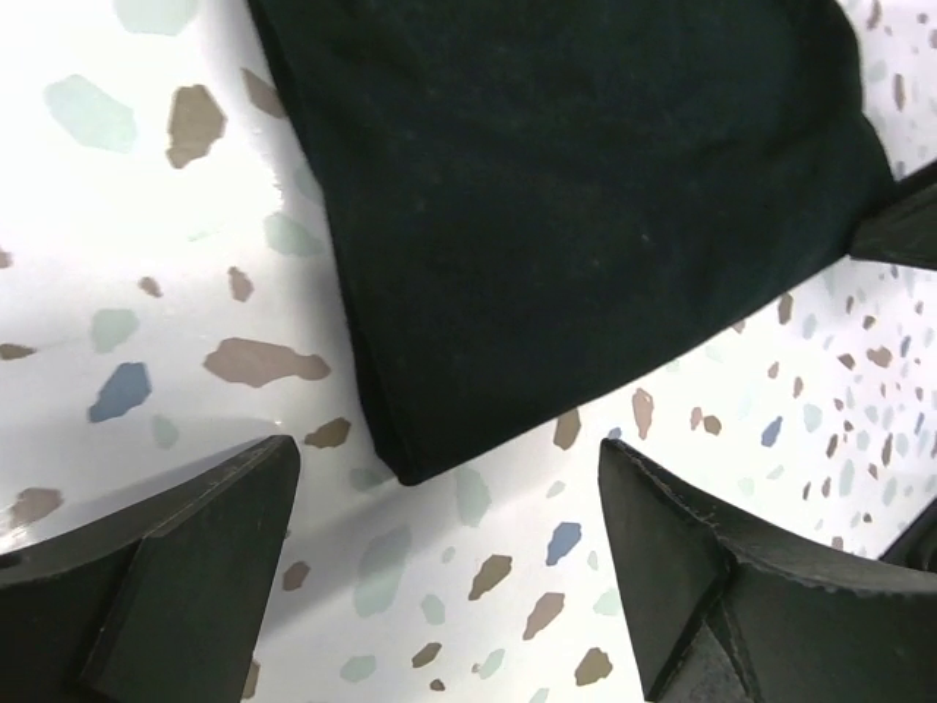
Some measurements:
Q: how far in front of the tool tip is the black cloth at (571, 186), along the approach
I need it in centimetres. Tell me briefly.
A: 7.9cm along the approach axis.
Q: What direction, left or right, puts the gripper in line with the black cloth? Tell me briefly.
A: Right, as far as I can tell.
